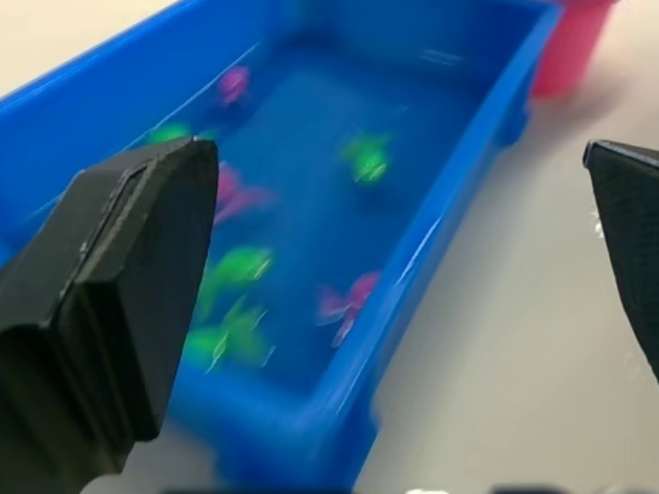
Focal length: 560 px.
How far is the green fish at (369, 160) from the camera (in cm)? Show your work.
Actual size ≈ 2.5 cm
Endpoints: (343, 160), (389, 160)
Size in the image = 389 − 343 = 46 px
Distance from the camera = focal length × actual size / size in the image = 560 × 2.5 / 46 = 30.4 cm
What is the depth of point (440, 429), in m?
0.198
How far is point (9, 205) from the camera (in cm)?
23.6
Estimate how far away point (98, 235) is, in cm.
6.1
